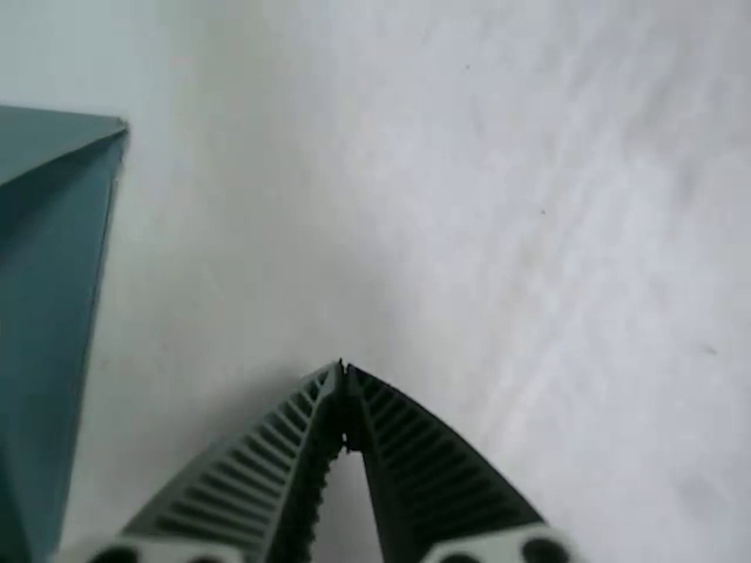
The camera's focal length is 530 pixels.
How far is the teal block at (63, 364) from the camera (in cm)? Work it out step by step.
Physical span ≈ 12.6 cm
Endpoints: (63, 112), (63, 515)
Apparent span = 515 − 112 = 403 px
Distance = focal length × physical span ÷ apparent span = 530 × 12.6 ÷ 403 = 16.6 cm
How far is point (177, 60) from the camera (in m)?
0.160
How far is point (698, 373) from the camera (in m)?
0.122
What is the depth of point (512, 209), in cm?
13.4
